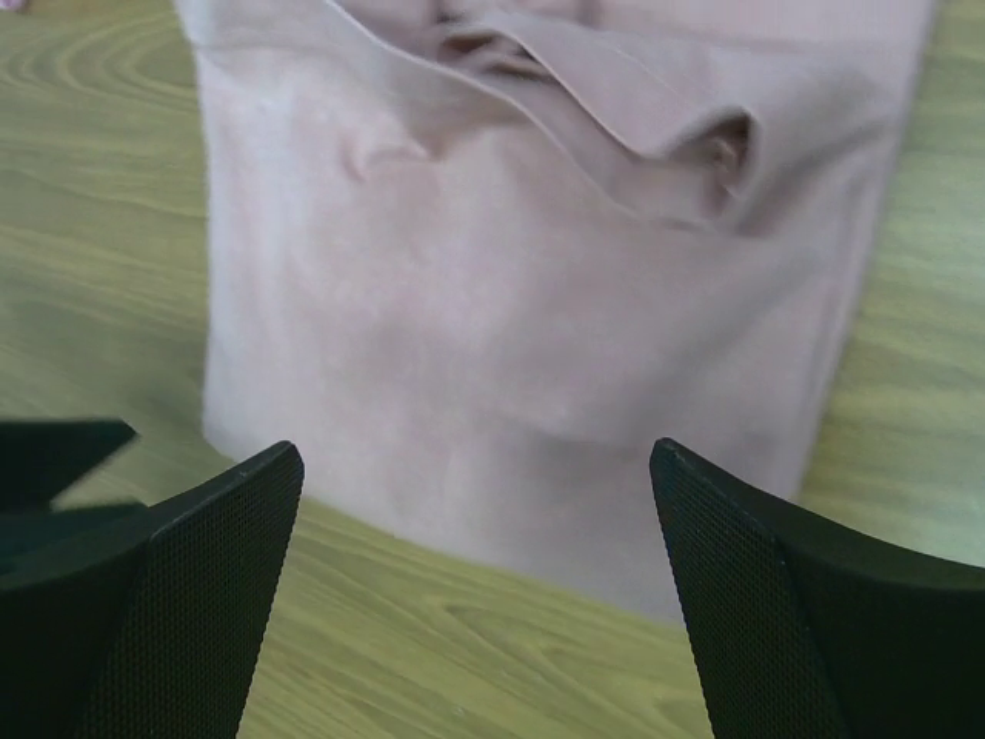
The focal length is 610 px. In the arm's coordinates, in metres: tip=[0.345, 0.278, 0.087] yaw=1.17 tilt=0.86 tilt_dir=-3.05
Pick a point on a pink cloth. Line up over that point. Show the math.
Pink cloth: at (531, 239)
Going straight down, the gripper lands at: (576, 403)
Gap right in the image ≈ -0.016 m
Gap up in the image ≈ 0.056 m
Image right, in the arm's axes = (cos(yaw), sin(yaw)) = (cos(1.17), sin(1.17)) = (0.390, 0.921)
Image up, in the arm's axes = (-sin(yaw), cos(yaw)) = (-0.921, 0.390)
Move = gap right × image right + gap up × image up = -0.016 × (0.390, 0.921) + 0.056 × (-0.921, 0.390) = (-0.058, 0.007) m
Goal = tip + move = (0.345, 0.278) + (-0.058, 0.007) = (0.287, 0.285) m
Length of the move = √((-0.058)² + 0.007²) = 0.058 m
Lined up before the move (within 0.02 m)? 0.058 ≥ 0.02, so no
